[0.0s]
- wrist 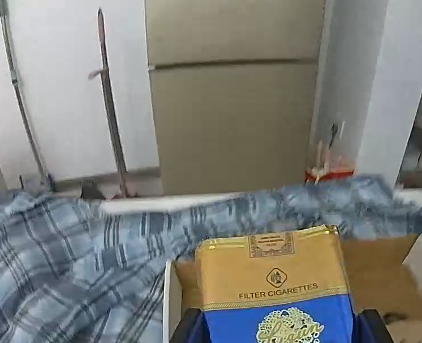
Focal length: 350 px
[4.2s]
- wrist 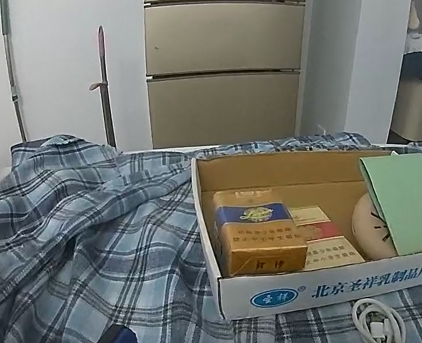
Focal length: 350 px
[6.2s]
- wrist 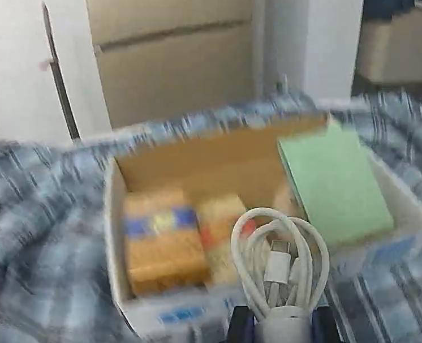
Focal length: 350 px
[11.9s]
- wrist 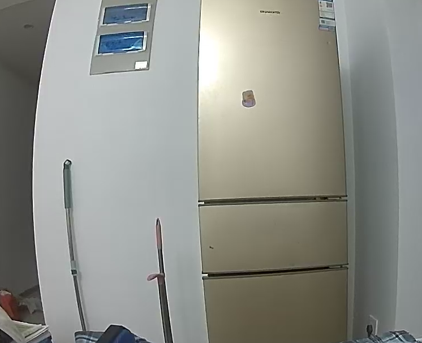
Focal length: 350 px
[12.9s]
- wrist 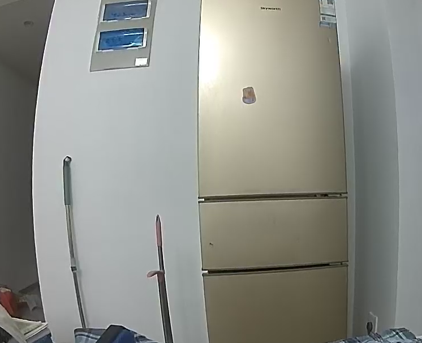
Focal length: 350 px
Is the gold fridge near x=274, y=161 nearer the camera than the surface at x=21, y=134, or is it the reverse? The gold fridge near x=274, y=161
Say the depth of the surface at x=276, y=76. 119.3 cm
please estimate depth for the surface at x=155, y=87 171.7 cm
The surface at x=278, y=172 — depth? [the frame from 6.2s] 35.7 cm
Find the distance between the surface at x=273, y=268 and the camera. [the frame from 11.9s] 114.2 cm
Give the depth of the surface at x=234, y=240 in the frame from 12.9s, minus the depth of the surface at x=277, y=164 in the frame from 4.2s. 78.2 cm
